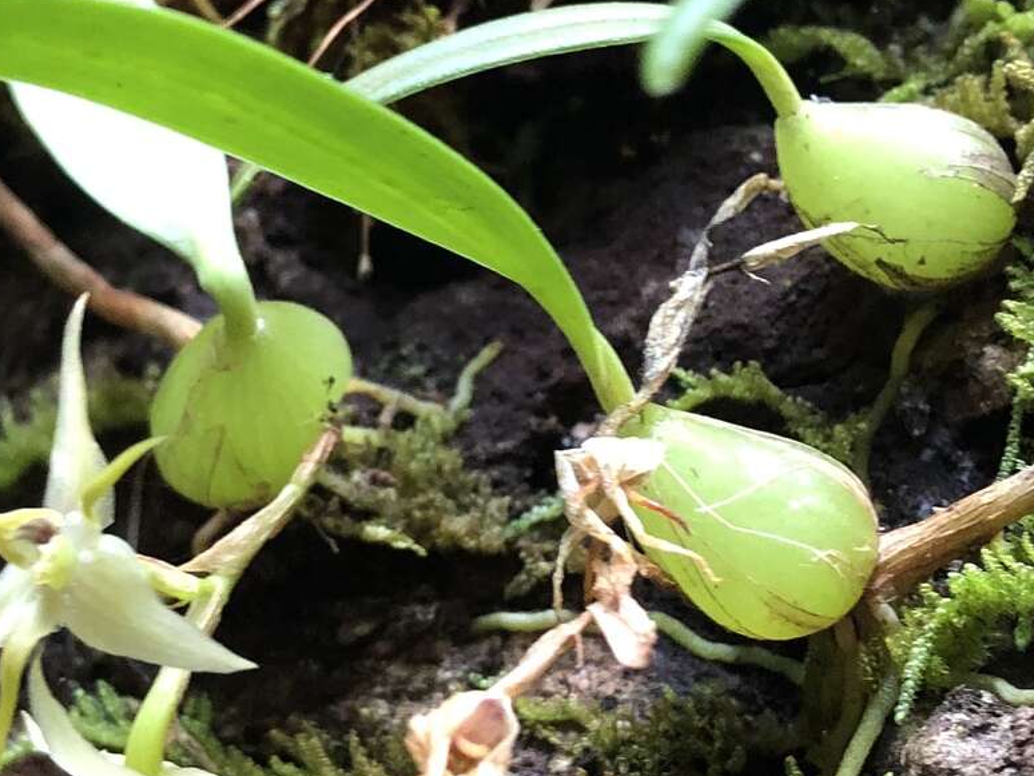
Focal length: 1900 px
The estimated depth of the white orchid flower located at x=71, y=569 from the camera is 90 millimeters.
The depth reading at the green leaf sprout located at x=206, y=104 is 86 millimeters.
